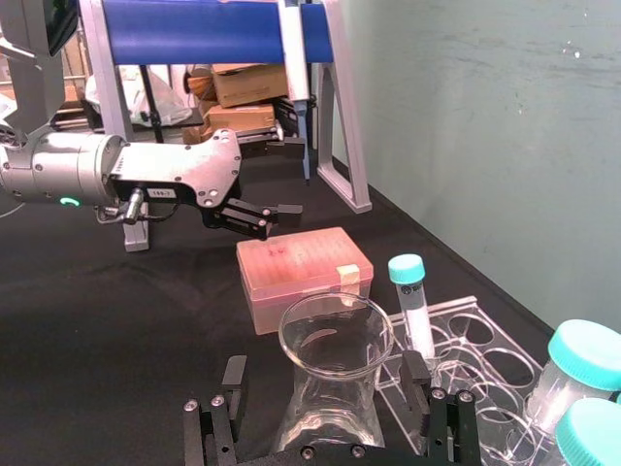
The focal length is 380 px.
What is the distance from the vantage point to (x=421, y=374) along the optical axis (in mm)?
143

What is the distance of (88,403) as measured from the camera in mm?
288

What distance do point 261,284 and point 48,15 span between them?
0.227m

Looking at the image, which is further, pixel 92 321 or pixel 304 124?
pixel 304 124

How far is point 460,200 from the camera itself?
98.5 centimetres

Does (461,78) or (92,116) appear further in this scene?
(92,116)

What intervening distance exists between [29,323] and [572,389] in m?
0.430

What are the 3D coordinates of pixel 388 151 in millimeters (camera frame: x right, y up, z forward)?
(264, 272, 1265)

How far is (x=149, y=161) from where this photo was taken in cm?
29.6

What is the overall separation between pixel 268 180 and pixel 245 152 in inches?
13.08

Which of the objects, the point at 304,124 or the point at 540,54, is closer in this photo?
the point at 304,124

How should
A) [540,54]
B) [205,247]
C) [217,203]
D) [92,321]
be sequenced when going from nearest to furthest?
[217,203]
[92,321]
[205,247]
[540,54]

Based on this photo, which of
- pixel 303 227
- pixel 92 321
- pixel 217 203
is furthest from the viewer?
pixel 303 227

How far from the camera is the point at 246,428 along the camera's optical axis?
272mm

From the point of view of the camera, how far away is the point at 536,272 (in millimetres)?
802

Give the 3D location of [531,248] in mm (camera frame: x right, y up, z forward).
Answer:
(470, -29, 803)

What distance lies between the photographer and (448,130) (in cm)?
97.2

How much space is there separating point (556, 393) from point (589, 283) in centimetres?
63.8

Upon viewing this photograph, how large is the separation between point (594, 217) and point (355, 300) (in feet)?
2.276

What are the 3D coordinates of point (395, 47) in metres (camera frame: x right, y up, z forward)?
(0.252, 0.546, 1.108)

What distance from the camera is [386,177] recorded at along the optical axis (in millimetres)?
1307

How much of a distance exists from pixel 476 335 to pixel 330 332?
0.201 m

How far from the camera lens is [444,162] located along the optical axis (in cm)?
100.9
